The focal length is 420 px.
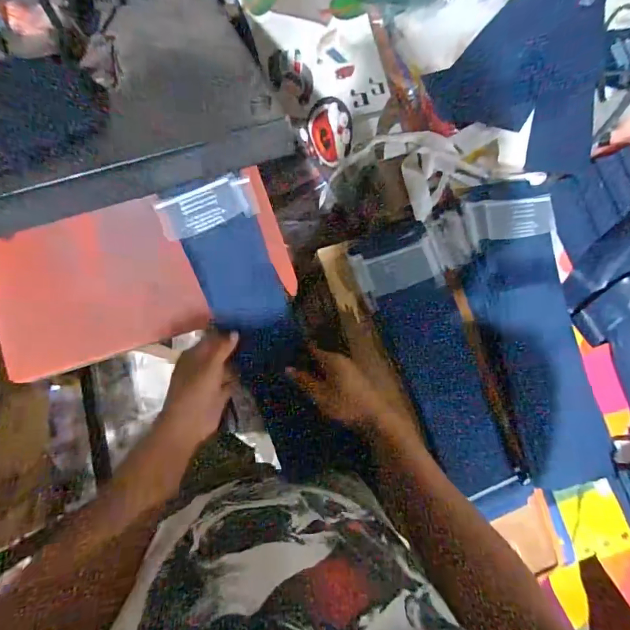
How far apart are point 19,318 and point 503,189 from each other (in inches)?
29.92

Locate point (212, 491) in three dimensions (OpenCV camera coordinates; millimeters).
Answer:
(-118, 204, 484)

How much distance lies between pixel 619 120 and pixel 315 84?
537 mm

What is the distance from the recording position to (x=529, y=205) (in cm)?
66.1

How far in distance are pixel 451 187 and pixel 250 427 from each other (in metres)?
0.516

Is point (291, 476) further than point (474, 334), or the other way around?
point (474, 334)

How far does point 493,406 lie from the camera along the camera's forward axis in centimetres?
67.5

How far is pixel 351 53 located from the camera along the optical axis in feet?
2.434

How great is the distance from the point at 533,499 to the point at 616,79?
0.754 meters

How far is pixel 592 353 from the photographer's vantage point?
68.3 cm

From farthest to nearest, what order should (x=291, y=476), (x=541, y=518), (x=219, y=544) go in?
(x=541, y=518), (x=291, y=476), (x=219, y=544)

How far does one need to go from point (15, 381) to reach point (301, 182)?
2.699 feet

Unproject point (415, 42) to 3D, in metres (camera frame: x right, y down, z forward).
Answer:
(0.184, -0.497, 0.752)

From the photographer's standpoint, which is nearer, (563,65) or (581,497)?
(581,497)

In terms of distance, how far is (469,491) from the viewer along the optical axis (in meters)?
0.652

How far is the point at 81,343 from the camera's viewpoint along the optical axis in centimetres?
61.4

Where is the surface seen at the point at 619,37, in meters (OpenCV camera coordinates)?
(0.568, -0.517, 0.762)

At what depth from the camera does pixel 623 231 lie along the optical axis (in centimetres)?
65.5

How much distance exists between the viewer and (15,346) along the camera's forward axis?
564 mm

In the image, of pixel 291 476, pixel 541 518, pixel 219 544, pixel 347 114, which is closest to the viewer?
pixel 219 544

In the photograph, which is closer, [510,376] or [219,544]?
[219,544]

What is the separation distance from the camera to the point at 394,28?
758 millimetres

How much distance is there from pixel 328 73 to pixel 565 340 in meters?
0.629
